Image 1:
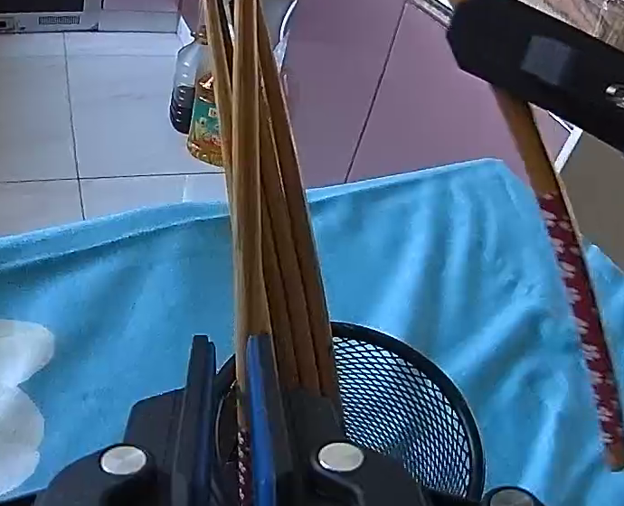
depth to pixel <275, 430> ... 0.1 m.
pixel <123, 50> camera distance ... 2.0 m.
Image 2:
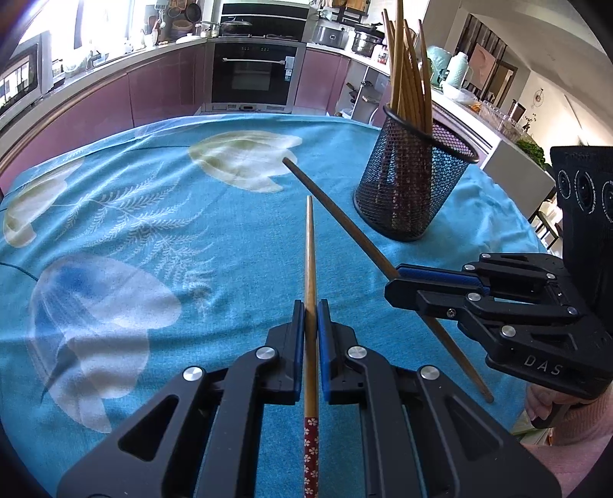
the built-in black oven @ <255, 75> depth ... 1.7 m.
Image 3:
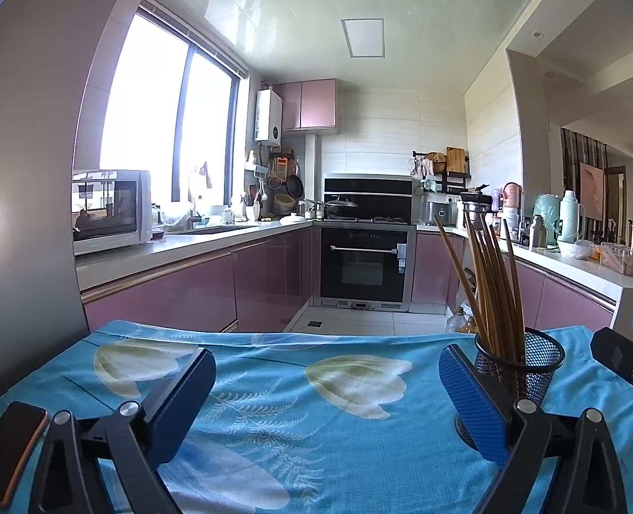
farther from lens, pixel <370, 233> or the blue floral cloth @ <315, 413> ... Pixel <370, 233>.
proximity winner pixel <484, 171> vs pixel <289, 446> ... Pixel <289, 446>.
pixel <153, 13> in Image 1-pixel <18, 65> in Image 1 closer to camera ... Pixel <18, 65> in Image 1.
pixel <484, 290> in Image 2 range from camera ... 0.1 m.
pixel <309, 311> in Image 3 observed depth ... 2.4 m.
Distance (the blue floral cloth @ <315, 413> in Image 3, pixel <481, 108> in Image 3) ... 2.8 m.
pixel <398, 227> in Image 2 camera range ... 0.2 m.
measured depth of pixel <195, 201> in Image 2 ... 0.2 m.
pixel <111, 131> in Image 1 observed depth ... 1.6 m.
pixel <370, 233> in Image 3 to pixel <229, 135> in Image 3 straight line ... 1.5 m.
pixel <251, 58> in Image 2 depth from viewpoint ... 1.6 m.
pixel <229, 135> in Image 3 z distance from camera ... 2.2 m.
